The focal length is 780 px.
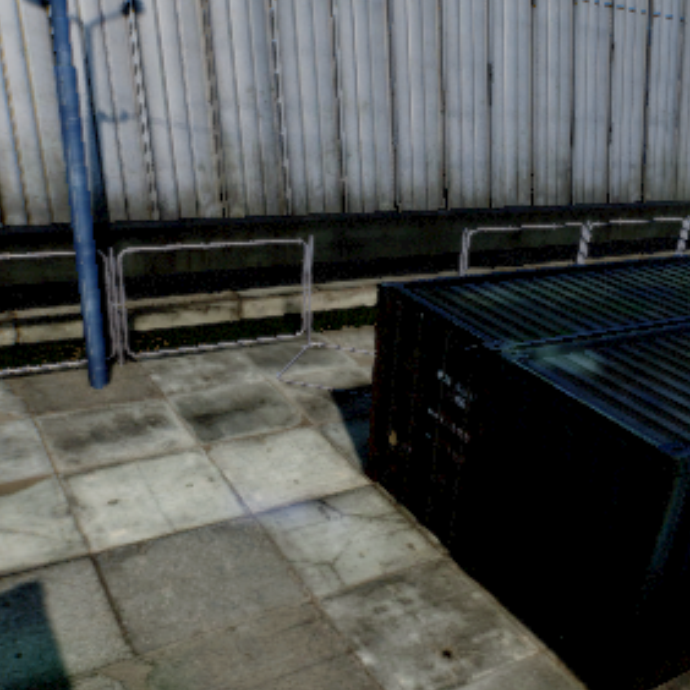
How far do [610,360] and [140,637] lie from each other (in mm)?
6040

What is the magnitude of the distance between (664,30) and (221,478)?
63.8 feet

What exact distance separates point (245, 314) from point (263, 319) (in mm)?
533

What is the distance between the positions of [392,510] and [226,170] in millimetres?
9559

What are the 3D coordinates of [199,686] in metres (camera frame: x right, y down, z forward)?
(-1.44, 3.47, 7.81)

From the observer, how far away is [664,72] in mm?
23187

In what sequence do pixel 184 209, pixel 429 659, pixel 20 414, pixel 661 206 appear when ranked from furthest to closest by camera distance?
pixel 661 206 → pixel 184 209 → pixel 20 414 → pixel 429 659

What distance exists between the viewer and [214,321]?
57.5ft

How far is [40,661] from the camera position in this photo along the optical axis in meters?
8.11

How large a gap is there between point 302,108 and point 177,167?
3.15m

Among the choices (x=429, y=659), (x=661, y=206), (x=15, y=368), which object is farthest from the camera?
(x=661, y=206)

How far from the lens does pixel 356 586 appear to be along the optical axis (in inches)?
367

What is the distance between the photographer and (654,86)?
75.7 feet

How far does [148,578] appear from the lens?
9384 millimetres

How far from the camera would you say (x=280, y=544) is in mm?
10075

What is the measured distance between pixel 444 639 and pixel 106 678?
3.54 m

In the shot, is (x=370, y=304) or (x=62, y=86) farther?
(x=370, y=304)

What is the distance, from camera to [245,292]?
58.9 feet

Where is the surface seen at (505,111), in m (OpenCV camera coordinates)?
(4.29, -5.99, 20.75)

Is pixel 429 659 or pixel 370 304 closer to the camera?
pixel 429 659

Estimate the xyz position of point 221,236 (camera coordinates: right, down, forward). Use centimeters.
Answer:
(-257, -227, 1782)

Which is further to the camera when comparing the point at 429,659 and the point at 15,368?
the point at 15,368

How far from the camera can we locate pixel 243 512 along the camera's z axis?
10.7 m
